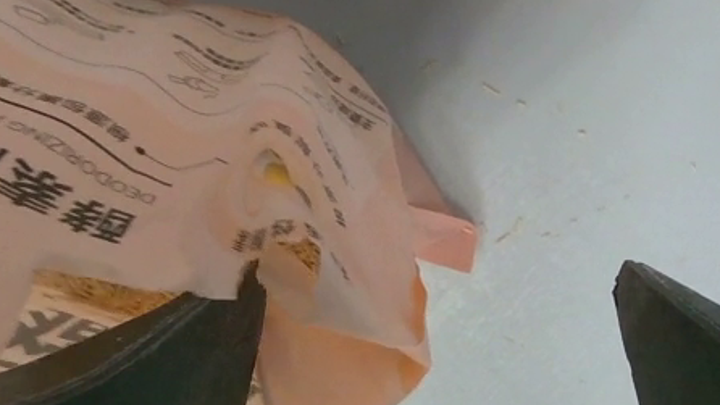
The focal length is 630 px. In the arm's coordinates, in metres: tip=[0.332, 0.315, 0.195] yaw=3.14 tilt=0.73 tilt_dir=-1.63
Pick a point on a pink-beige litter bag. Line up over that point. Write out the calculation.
Pink-beige litter bag: at (134, 136)
Where the gripper would land: (428, 184)
Error right in the image ~ -0.067 m
Error up in the image ~ 0.034 m
Image right, in the arm's axes = (cos(yaw), sin(yaw)) = (cos(3.14), sin(3.14)) = (-1.000, 0.002)
Image up, in the arm's axes = (-sin(yaw), cos(yaw)) = (-0.002, -1.000)
Move = error right * image right + error up * image up = -0.067 * (-1.000, 0.002) + 0.034 * (-0.002, -1.000) = (0.067, -0.034) m
Target = tip + move = (0.332, 0.315) + (0.067, -0.034) = (0.399, 0.281) m
Length of the move = sqrt(0.067**2 + (-0.034)**2) = 0.075 m
Lined up before the move (within 0.02 m)? 0.075 >= 0.02, so no
